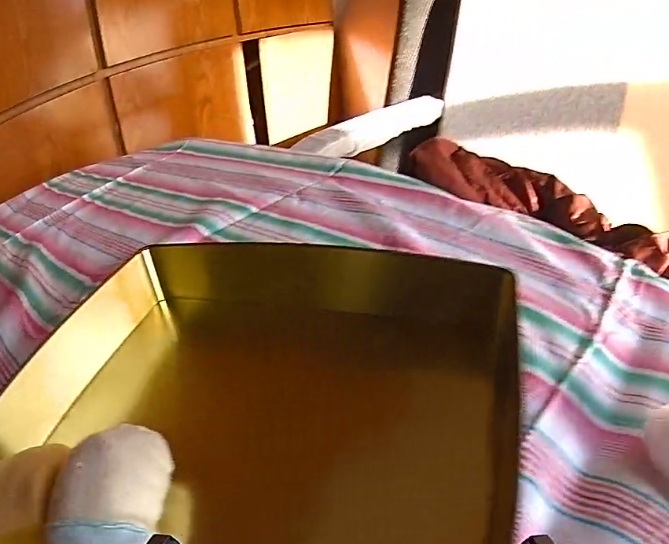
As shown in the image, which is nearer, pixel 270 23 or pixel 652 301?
pixel 652 301

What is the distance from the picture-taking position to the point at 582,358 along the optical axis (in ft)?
0.95

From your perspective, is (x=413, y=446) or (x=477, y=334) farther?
(x=477, y=334)

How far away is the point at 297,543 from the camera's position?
198mm

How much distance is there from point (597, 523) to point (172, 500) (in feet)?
0.73

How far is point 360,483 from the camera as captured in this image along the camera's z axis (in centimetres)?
22.5

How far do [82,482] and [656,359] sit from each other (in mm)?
366

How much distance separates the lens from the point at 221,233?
19.04 inches

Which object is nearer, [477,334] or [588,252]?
[477,334]

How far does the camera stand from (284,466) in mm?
238

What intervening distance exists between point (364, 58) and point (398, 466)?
138.9 centimetres

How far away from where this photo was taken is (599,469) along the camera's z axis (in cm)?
22.3

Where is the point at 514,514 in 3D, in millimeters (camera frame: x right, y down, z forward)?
(68, 87, 154)

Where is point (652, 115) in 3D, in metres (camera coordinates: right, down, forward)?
(0.572, -0.337, 0.735)

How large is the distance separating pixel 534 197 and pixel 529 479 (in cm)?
42.1

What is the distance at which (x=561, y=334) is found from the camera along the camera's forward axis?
0.31 meters

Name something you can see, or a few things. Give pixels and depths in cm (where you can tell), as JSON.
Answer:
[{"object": "gold tin tray", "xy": [505, 406]}, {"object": "knitted sock", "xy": [108, 493], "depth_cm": 18.0}]

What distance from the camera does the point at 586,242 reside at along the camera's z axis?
431 mm
